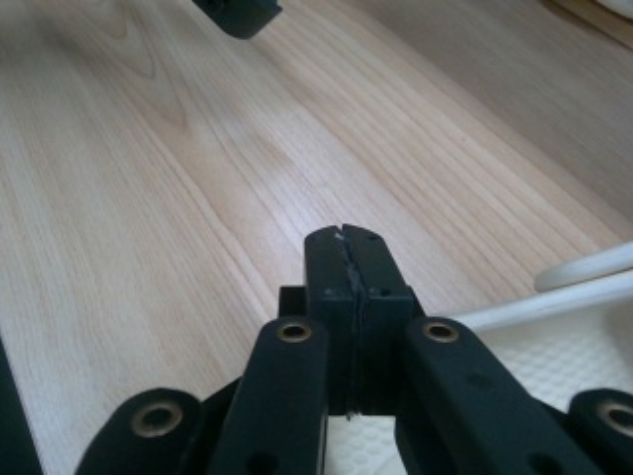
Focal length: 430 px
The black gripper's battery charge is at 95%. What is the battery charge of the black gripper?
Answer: The black gripper's battery charge is 95%.
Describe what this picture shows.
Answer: A closed black gripper is seen from above over a light wood-grain surface, with a white, dimpled object with a pale rim at the lower right and part of another dark object at the top.
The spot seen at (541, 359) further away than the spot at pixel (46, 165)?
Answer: Nope
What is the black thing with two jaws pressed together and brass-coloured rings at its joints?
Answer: It is a robotic gripper with its jaws closed.
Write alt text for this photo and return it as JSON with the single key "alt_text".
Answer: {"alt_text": "Closed black gripper above a pale wood-grain surface, beside a white object with a dimpled texture"}
